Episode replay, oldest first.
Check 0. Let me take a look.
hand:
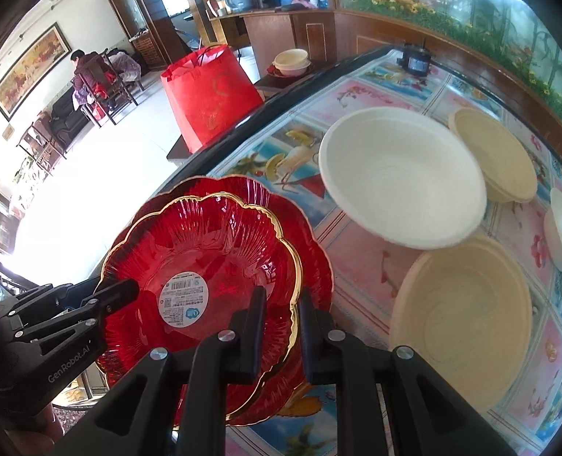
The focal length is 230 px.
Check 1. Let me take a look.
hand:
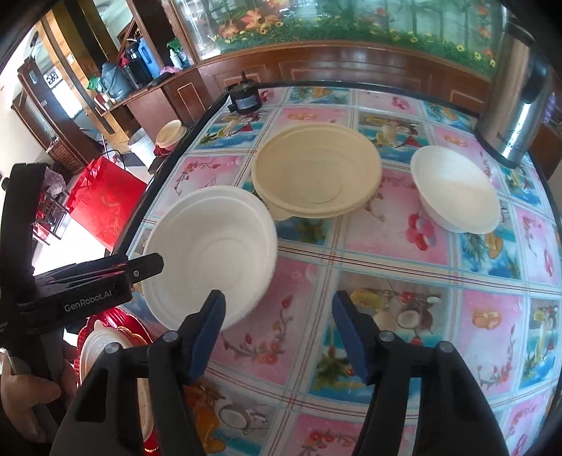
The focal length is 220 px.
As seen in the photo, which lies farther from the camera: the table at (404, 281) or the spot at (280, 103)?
the spot at (280, 103)
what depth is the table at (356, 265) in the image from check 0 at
approx. 179 millimetres
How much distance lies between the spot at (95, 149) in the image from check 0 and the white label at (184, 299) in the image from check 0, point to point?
approx. 2903 millimetres
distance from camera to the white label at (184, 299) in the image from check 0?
approx. 150 millimetres
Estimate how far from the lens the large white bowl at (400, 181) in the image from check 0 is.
approx. 206 millimetres
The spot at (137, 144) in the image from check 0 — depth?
approx. 1628 millimetres
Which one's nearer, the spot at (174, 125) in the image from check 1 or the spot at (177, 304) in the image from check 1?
the spot at (177, 304) in the image from check 1
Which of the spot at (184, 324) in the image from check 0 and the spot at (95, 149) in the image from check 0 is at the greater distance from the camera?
the spot at (95, 149) in the image from check 0
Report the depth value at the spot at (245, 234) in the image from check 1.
approx. 232 millimetres
